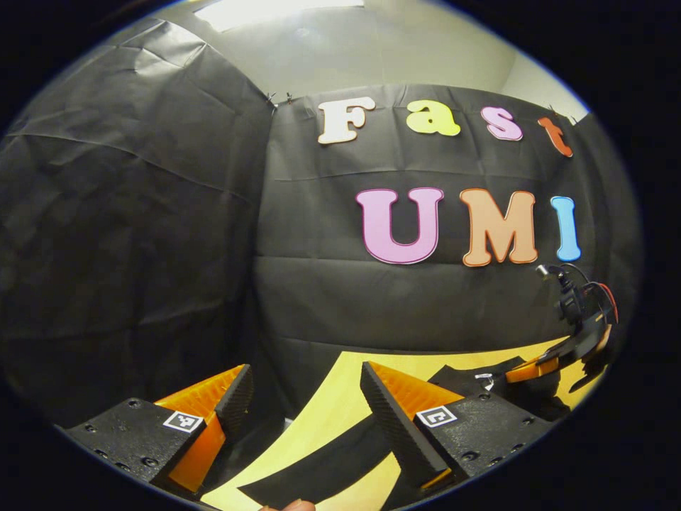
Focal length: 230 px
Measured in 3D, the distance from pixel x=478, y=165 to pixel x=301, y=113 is 0.87 meters.
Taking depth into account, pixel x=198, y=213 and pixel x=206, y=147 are 0.24 meters apart.
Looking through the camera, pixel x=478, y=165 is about 0.67 meters away.
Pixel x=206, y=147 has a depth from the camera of 0.52 meters.
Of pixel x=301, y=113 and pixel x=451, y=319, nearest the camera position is pixel x=451, y=319.
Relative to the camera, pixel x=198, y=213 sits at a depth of 0.53 meters.
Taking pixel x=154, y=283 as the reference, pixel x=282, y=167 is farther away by 0.55 meters.
